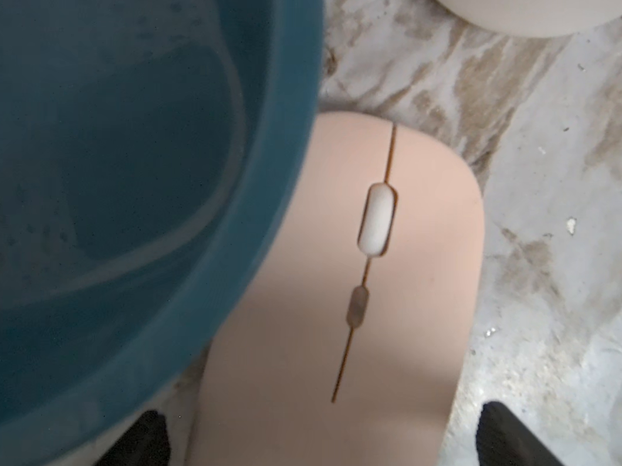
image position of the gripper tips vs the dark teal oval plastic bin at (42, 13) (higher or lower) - lower
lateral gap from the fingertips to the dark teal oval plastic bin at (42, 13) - left 6.9 centimeters
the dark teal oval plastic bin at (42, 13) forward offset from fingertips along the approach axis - 4.7 centimeters
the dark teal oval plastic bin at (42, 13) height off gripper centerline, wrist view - up 8.4 centimeters
